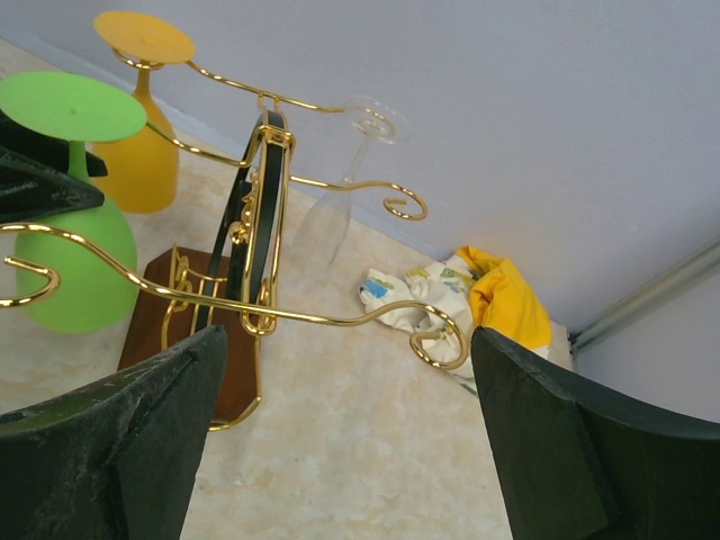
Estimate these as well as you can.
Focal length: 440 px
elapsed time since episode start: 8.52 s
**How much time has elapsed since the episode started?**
8.52 s

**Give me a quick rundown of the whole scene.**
A gold wire rack with a dark brown base holds upside-down wine glasses: a green one, a yellow-orange one and a clear one. A crumpled cloth lies behind it near a pale wall. Dark gripper fingers show at the bottom corners, and another dark gripper-like part is at the left by the green glass.

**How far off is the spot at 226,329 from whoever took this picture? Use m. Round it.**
0.50 m

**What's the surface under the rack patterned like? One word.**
Marble

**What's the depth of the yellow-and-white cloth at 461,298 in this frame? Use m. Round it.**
0.61 m

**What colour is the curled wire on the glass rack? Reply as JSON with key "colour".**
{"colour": "gold"}

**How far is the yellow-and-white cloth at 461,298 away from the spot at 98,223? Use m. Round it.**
0.45 m

